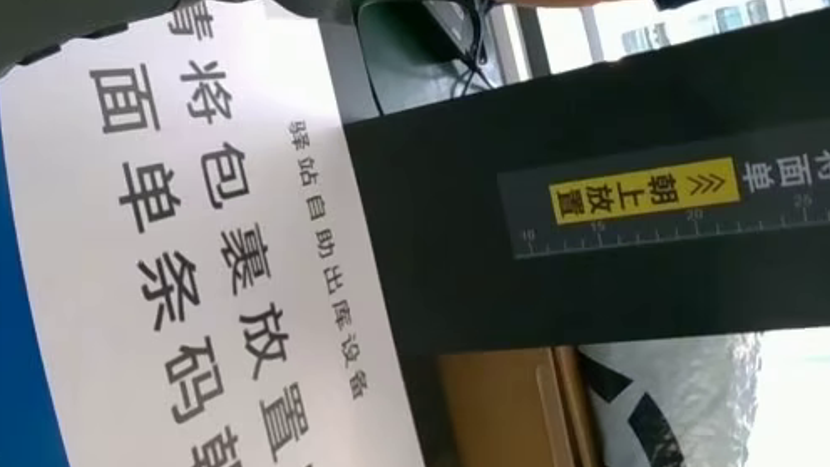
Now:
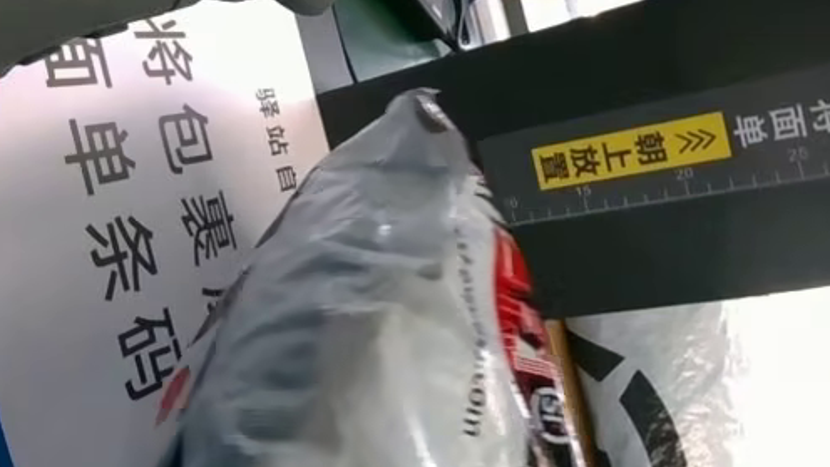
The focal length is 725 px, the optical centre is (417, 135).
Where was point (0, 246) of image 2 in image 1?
[64, 286]
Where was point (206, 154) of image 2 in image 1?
[243, 189]
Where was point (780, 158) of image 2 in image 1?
[786, 203]
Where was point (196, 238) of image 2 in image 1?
[234, 269]
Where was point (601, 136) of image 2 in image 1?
[615, 176]
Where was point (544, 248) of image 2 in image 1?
[559, 279]
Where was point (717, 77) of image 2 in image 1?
[727, 125]
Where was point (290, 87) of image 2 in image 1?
[319, 119]
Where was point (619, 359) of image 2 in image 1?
[628, 381]
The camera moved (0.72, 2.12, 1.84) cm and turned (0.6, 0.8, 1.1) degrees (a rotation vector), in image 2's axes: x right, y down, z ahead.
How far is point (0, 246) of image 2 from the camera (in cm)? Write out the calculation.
Same point in image 1: (64, 286)
Lens distortion: small
Without the rotation = (64, 286) rotated by (-0.6, -0.8, -1.1) degrees = (54, 302)
Shift in y = 302 - 246 = 56 px
Pixels from centre = 302 - 135 = 167 px
Depth = (focal length * move down - pixels from centre * move ahead) / shift = (725 * 2.12 - 167 * 1.84) / 56 = (1537 - 307.28) / 56 = 1229.72 / 56 = 22.0 cm
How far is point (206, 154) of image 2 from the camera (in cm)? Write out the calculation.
Same point in image 1: (243, 189)
Lens distortion: small
Without the rotation = (243, 189) rotated by (-0.6, -0.8, -1.1) degrees = (233, 200)
Shift in y = 200 - 154 = 46 px
Pixels from centre = 200 - 135 = 65 px
Depth = (focal length * move down - pixels from centre * move ahead) / shift = (725 * 2.12 - 65 * 1.84) / 46 = (1537 - 119.6) / 46 = 1417.4 / 46 = 30.8 cm
